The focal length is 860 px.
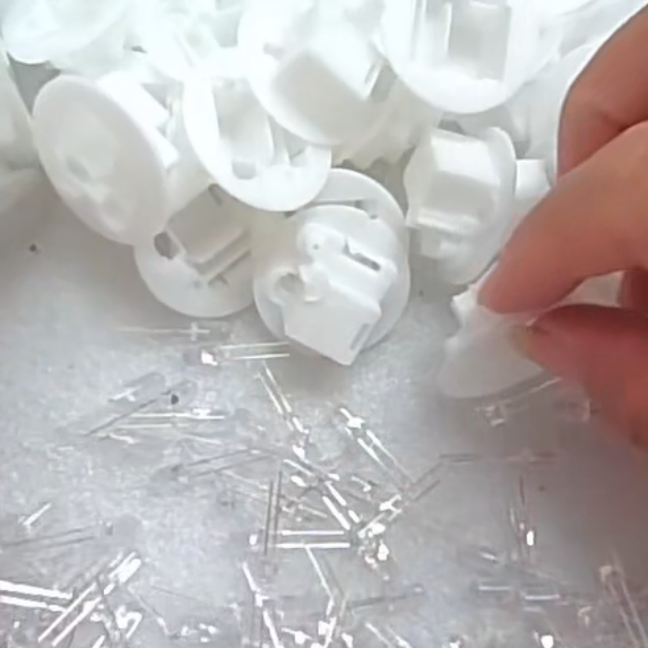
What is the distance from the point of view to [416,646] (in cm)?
17.3

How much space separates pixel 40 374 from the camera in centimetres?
19.2

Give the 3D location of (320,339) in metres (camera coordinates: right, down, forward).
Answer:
(-0.001, 0.003, 0.175)

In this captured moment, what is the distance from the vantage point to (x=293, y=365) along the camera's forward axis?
19.2 centimetres

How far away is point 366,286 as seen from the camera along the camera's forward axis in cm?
17.7

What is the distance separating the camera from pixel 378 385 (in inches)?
7.53

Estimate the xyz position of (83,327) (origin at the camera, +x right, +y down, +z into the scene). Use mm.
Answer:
(-55, 1, 197)

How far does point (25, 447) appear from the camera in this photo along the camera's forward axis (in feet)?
0.612

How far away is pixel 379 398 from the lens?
0.190 m

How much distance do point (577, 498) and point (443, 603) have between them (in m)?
0.036

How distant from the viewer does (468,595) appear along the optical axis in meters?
0.177

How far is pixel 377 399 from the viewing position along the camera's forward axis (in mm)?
190

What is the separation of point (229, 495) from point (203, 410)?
20 millimetres

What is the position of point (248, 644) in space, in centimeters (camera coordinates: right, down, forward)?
(-1.5, 6.4, 17.1)
